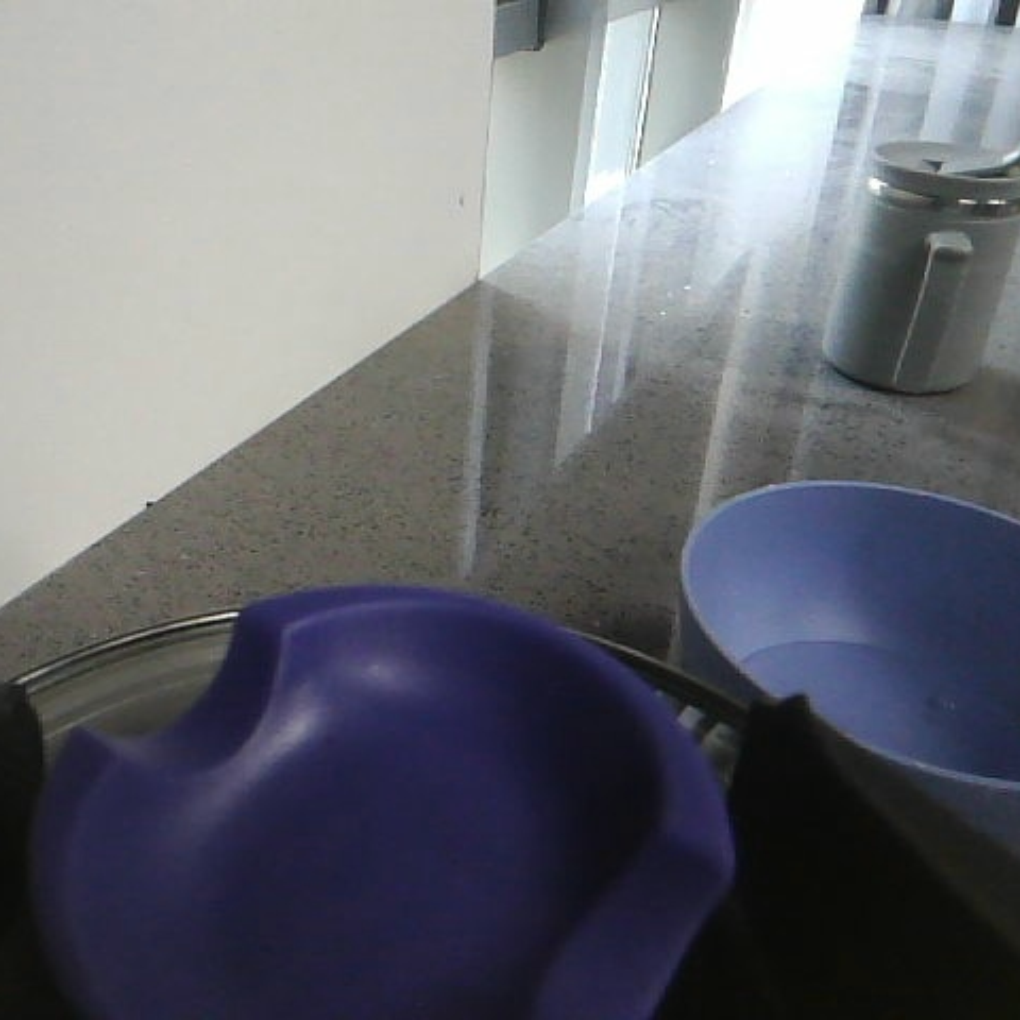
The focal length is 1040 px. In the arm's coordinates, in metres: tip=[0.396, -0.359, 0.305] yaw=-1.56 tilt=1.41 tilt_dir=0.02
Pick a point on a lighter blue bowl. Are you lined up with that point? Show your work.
Lighter blue bowl: pixel (902, 606)
Going straight down, the gripper lands at: (392, 765)
Gap right in the image ~ 0.192 m
Gap up in the image ~ 0.233 m
Image right, in the arm's axes = (cos(yaw), sin(yaw)) = (cos(-1.56), sin(-1.56)) = (0.011, -1.000)
Image up, in the arm's axes = (-sin(yaw), cos(yaw)) = (1.000, 0.011)
Move = gap right * image right + gap up * image up = 0.192 * (0.011, -1.000) + 0.233 * (1.000, 0.011) = (0.235, -0.189) m
Goal = tip + move = (0.396, -0.359) + (0.235, -0.189) = (0.631, -0.548) m
Length of the move = sqrt(0.235**2 + (-0.189)**2) = 0.302 m
Lined up (within 0.02 m)? 0.302 >= 0.02, so no
